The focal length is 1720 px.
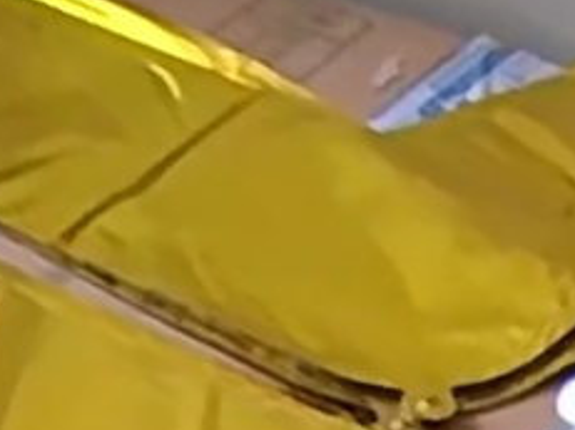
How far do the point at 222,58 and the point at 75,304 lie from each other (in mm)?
168

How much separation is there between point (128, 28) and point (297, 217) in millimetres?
146

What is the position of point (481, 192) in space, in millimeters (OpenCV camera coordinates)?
(75, -9, 666)

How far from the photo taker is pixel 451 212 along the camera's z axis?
2.133ft

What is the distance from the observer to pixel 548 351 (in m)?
0.586

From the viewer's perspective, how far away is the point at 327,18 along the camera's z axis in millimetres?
789

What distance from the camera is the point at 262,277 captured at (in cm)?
62.7

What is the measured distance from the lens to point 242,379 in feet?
1.930

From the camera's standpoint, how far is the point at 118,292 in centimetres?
62.7

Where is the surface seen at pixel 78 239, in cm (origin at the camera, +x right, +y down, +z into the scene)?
(-7.7, 1.0, 65.2)

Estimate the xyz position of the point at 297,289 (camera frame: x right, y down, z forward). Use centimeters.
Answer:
(0.4, 2.7, 62.1)

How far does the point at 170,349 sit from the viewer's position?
1.963 ft

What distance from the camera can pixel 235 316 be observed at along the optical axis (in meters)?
0.614

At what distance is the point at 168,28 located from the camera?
2.467ft
